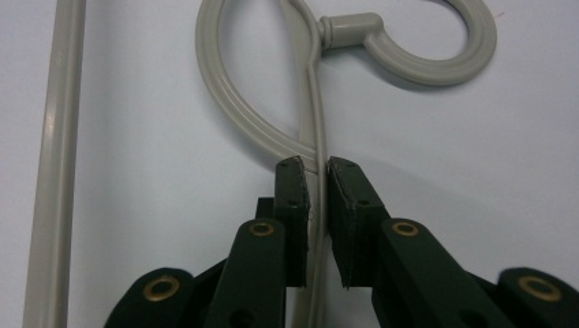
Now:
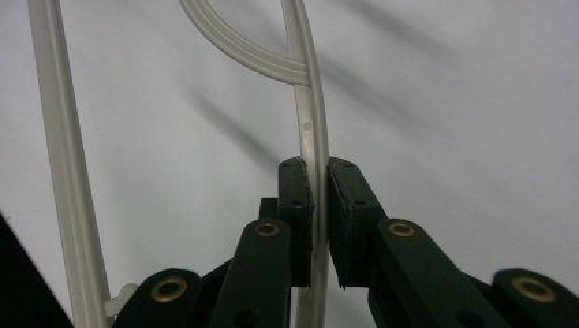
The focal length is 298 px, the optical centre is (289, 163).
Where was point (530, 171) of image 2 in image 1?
[493, 136]
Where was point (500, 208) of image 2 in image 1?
[471, 190]
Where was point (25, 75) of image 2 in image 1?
out of view
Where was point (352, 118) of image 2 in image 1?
[267, 111]
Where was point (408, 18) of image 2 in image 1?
out of view
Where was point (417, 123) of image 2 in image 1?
[349, 103]
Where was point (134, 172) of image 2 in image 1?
out of view
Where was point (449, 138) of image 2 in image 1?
[392, 114]
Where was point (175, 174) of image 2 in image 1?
[24, 242]
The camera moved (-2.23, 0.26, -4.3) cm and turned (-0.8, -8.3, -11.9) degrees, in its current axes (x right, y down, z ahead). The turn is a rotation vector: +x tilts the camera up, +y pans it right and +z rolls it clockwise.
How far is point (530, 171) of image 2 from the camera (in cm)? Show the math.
In image 1: (493, 136)
Lens distortion: small
Without the rotation = (493, 136) rotated by (0.8, 8.3, 11.9) degrees = (566, 181)
Shift in x = 566 - 530 = 36 px
Pixels from centre = 566 - 289 = 277 px
Depth = (focal length * move right - pixels from centre * move ahead) / shift = (298 * (-2.23) - 277 * (-4.3)) / 36 = (-664.54 - (-1191.1)) / 36 = 526.56 / 36 = 14.6 cm
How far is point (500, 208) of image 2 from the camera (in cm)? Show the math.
In image 1: (471, 190)
Lens distortion: small
Without the rotation = (471, 190) rotated by (0.8, 8.3, 11.9) degrees = (525, 234)
Shift in y = 234 - 208 = 26 px
Pixels from centre = 234 - 163 = 71 px
Depth = (focal length * move down - pixels from centre * move ahead) / shift = (298 * 0.26 - 71 * (-4.3)) / 26 = (77.48 - (-305.3)) / 26 = 382.78 / 26 = 14.7 cm
